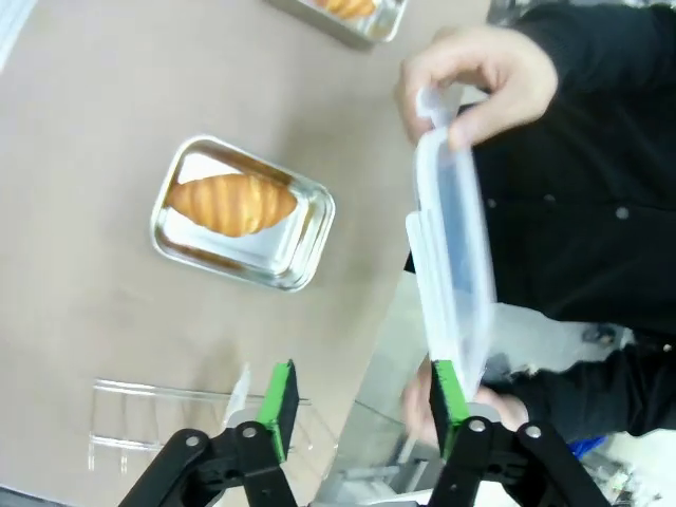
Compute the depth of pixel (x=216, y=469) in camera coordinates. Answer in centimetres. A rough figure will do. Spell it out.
Ten centimetres.

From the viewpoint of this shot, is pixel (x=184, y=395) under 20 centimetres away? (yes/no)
No.

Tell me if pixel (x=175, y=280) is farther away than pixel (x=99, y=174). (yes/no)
Yes.

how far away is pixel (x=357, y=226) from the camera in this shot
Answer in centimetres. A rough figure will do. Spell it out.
Fifty-two centimetres.

